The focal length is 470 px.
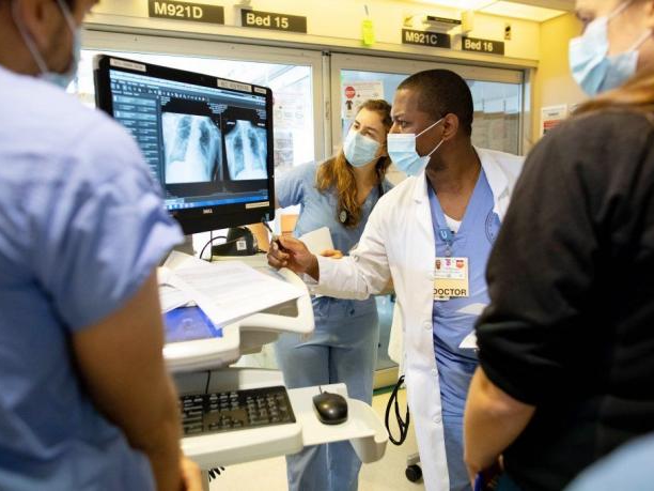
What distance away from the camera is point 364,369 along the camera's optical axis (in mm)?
1894

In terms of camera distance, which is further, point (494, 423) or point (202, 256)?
point (202, 256)

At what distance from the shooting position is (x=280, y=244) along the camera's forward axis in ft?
4.52

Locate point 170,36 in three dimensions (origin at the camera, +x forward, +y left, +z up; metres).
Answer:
(2.29, 0.77, 1.02)

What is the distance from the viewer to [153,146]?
1044 mm

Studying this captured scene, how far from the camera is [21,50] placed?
47 centimetres

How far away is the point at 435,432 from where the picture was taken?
1.35 m

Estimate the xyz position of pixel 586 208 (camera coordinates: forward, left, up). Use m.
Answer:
(0.52, -0.29, 0.04)

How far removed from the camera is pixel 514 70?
3.38 meters

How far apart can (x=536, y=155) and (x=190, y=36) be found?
2.18 metres

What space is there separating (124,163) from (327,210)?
1568 millimetres

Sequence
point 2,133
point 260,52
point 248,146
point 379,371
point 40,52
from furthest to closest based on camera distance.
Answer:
point 379,371
point 260,52
point 248,146
point 40,52
point 2,133

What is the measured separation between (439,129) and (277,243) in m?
0.66

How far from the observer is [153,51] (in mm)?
2264

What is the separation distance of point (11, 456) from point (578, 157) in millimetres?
656

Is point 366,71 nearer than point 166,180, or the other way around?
point 166,180

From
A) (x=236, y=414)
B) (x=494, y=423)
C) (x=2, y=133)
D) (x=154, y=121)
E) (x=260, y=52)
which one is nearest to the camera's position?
(x=2, y=133)

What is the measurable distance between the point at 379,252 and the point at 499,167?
47 cm

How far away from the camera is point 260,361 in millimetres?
2488

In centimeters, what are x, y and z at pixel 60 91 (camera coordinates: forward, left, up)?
(43, 24, 14)

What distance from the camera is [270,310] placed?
0.95 m

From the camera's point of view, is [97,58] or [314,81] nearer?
[97,58]

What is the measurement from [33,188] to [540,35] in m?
3.75
